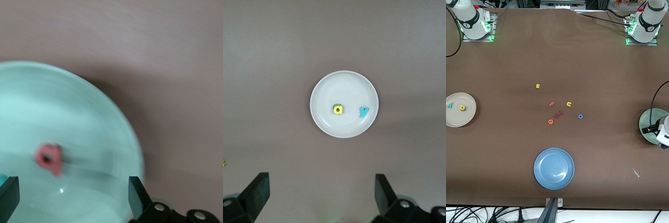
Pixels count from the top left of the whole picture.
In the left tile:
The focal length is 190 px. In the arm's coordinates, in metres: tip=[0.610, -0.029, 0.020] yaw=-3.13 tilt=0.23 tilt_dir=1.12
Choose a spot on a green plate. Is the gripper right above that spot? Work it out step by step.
Green plate: at (26, 98)
Where the gripper would land: (78, 164)
Error right in the picture ~ -0.046 m
Error up in the picture ~ 0.069 m
Picture right, in the arm's axes = (cos(yaw), sin(yaw)) = (cos(-3.13), sin(-3.13)) = (-1.000, -0.012)
Picture up, in the arm's axes = (-sin(yaw), cos(yaw)) = (0.012, -1.000)
Move = error right * picture right + error up * picture up = -0.046 * (-1.000, -0.012) + 0.069 * (0.012, -1.000) = (0.047, -0.068) m
New position = tip + move = (0.610, -0.029) + (0.047, -0.068) = (0.657, -0.097) m
Length of the move = sqrt(0.047**2 + (-0.068)**2) = 0.083 m
Lined up (within 0.02 m)? 0.083 >= 0.02, so no
